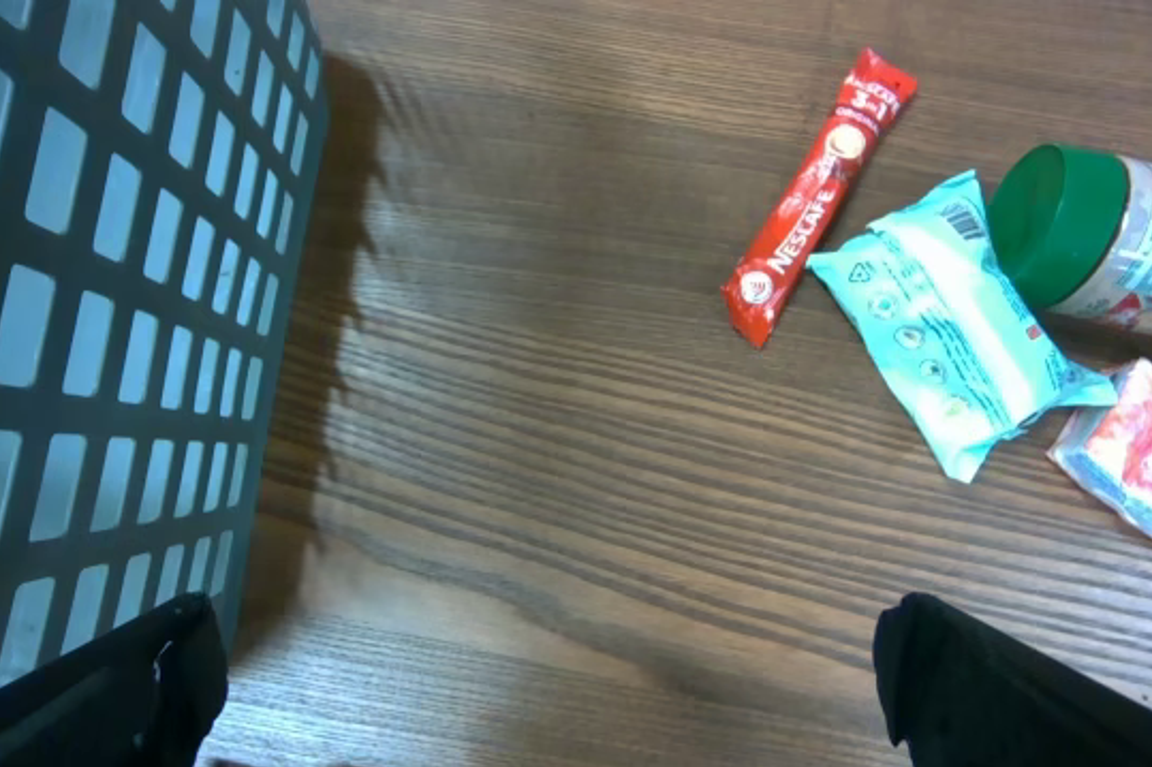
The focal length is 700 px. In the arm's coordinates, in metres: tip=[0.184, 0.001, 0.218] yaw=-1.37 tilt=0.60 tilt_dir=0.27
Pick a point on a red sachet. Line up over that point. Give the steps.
Red sachet: at (879, 88)
Going straight down, the gripper lands at: (582, 526)
Offset right in the picture ≈ 0.144 m
Offset up in the picture ≈ 0.210 m
Picture right, in the arm's axes = (cos(yaw), sin(yaw)) = (cos(-1.37), sin(-1.37)) = (0.199, -0.980)
Picture up, in the arm's axes = (-sin(yaw), cos(yaw)) = (0.980, 0.199)
Move = offset right × picture right + offset up × picture up = 0.144 × (0.199, -0.980) + 0.210 × (0.980, 0.199) = (0.234, -0.099) m
Goal = tip + move = (0.184, 0.001) + (0.234, -0.099) = (0.418, -0.098) m
Length of the move = √(0.234² + (-0.099)²) = 0.254 m
Lined up already (within 0.02 m)? 0.254 ≥ 0.02, so no
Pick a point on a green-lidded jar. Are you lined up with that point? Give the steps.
Green-lidded jar: at (1116, 227)
Going straight down, the gripper lands at: (582, 526)
Offset right in the picture ≈ 0.208 m
Offset up in the picture ≈ 0.119 m
Picture right, in the arm's axes = (cos(yaw), sin(yaw)) = (cos(-1.37), sin(-1.37)) = (0.199, -0.980)
Picture up, in the arm's axes = (-sin(yaw), cos(yaw)) = (0.980, 0.199)
Move = offset right × picture right + offset up × picture up = 0.208 × (0.199, -0.980) + 0.119 × (0.980, 0.199) = (0.158, -0.180) m
Goal = tip + move = (0.184, 0.001) + (0.158, -0.180) = (0.342, -0.179) m
Length of the move = √(0.158² + (-0.180)²) = 0.240 m
Lined up (within 0.02 m)? 0.240 ≥ 0.02, so no
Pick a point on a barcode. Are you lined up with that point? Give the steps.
Barcode: at (958, 214)
Going straight down, the gripper lands at: (582, 526)
Offset right in the picture ≈ 0.165 m
Offset up in the picture ≈ 0.137 m
Picture right, in the arm's axes = (cos(yaw), sin(yaw)) = (cos(-1.37), sin(-1.37)) = (0.199, -0.980)
Picture up, in the arm's axes = (-sin(yaw), cos(yaw)) = (0.980, 0.199)
Move = offset right × picture right + offset up × picture up = 0.165 × (0.199, -0.980) + 0.137 × (0.980, 0.199) = (0.167, -0.134) m
Goal = tip + move = (0.184, 0.001) + (0.167, -0.134) = (0.351, -0.133) m
Length of the move = √(0.167² + (-0.134)²) = 0.214 m
Lined up (within 0.02 m)? 0.214 ≥ 0.02, so no
